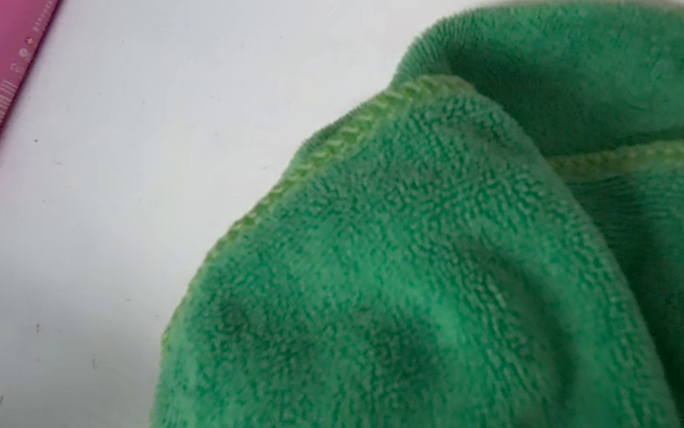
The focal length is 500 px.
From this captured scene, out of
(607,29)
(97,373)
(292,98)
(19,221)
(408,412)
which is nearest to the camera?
(408,412)

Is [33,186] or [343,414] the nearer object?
[343,414]

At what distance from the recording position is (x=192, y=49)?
19.6 centimetres

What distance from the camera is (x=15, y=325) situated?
221 millimetres

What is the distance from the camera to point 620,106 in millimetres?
92

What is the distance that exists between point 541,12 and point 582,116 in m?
0.022

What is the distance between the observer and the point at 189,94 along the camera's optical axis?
0.191m

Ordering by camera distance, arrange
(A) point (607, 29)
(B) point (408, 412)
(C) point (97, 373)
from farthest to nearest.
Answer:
(C) point (97, 373), (A) point (607, 29), (B) point (408, 412)

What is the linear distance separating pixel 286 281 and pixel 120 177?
0.465 feet

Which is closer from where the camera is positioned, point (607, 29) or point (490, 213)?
point (490, 213)

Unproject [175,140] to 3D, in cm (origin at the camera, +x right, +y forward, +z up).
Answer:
(-5.5, 19.0, 2.4)

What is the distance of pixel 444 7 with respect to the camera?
136 millimetres

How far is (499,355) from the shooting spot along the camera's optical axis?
66mm

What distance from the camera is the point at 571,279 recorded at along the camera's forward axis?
6.8cm

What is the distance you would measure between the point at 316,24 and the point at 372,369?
0.120 m

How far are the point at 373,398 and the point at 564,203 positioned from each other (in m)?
0.039

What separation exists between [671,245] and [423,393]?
50mm

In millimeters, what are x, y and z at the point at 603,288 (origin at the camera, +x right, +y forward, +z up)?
(39, 67, -10)

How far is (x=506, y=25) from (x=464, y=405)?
0.073m

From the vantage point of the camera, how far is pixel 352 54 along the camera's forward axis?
0.151 m

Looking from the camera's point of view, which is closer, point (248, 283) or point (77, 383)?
point (248, 283)

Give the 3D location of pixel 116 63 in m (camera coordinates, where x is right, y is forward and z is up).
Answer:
(-0.086, 0.224, 0.055)

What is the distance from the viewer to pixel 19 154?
250 millimetres
